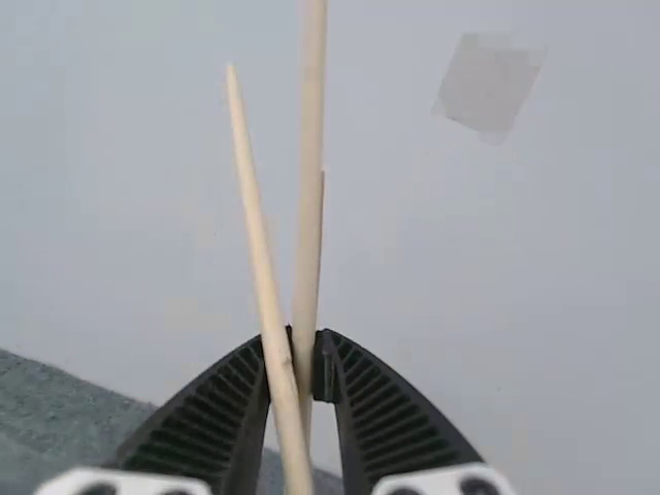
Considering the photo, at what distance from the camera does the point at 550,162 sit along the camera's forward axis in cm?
32.2

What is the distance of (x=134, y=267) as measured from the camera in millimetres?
400

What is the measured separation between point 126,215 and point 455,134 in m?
0.27

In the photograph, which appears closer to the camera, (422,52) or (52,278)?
(422,52)

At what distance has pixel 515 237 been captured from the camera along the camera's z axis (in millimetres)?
338

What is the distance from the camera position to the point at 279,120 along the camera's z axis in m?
0.34

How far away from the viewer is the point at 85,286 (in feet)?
1.36

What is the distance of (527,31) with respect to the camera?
0.30 m

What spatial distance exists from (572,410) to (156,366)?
351mm

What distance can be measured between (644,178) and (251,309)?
303mm

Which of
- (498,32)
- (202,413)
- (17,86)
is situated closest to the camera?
(202,413)

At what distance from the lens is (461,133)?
1.069ft

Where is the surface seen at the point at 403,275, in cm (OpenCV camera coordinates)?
(6.1, 2.6, 36.0)

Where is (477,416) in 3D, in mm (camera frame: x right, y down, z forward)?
(125, 141, 381)

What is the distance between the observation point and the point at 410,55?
0.32 meters

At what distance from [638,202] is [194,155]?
320 mm

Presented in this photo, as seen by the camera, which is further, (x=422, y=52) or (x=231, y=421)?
(x=422, y=52)
